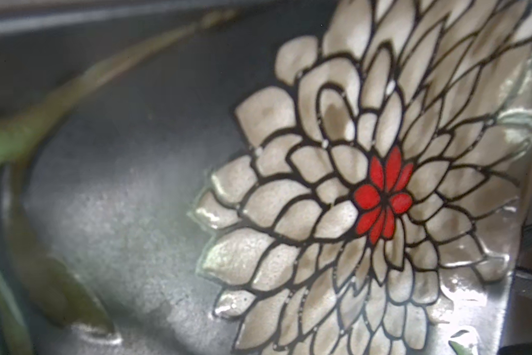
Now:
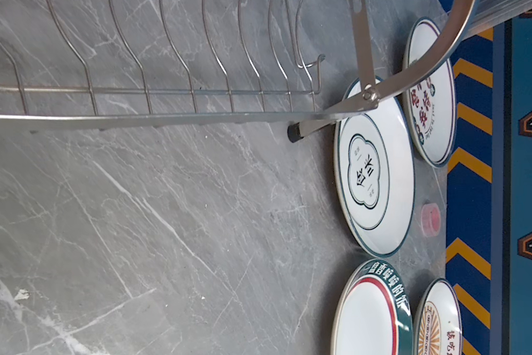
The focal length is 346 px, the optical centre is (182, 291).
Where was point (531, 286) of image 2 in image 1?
out of view
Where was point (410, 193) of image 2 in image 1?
out of view
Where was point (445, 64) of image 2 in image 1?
out of view
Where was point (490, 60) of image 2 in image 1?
out of view
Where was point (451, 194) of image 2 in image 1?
out of view
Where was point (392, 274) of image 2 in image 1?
out of view
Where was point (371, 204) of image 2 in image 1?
out of view
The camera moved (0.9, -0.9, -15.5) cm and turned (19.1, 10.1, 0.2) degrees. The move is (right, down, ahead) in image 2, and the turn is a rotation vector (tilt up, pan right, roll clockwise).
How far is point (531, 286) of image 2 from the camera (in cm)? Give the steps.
In image 1: out of view, so can't triangulate
Estimated depth ≈ 58.1 cm
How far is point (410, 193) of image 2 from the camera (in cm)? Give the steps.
In image 1: out of view, so can't triangulate
Estimated depth ≈ 48.4 cm
